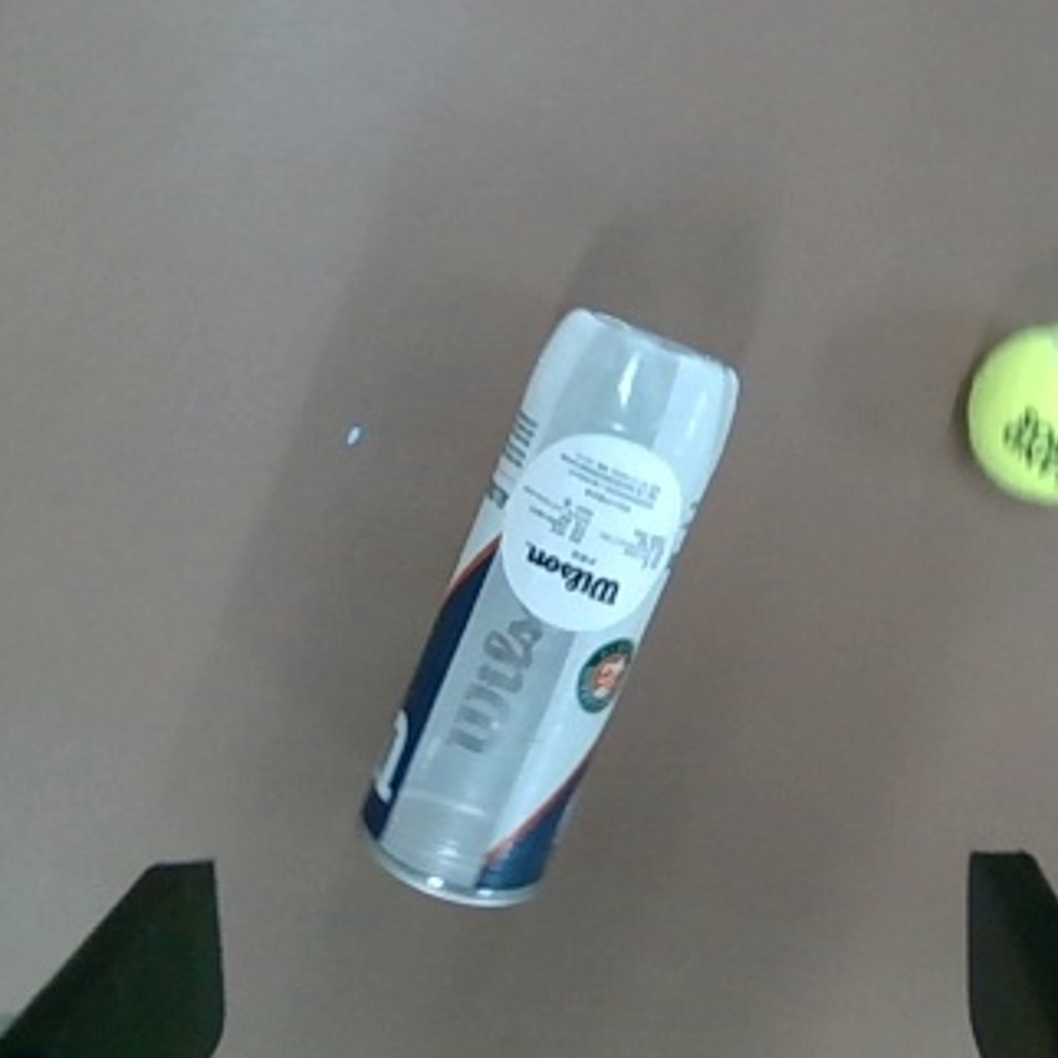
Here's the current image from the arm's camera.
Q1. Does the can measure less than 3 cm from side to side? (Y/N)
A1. N.

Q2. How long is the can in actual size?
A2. The longest visible dimension of the can is 21.3 cm.

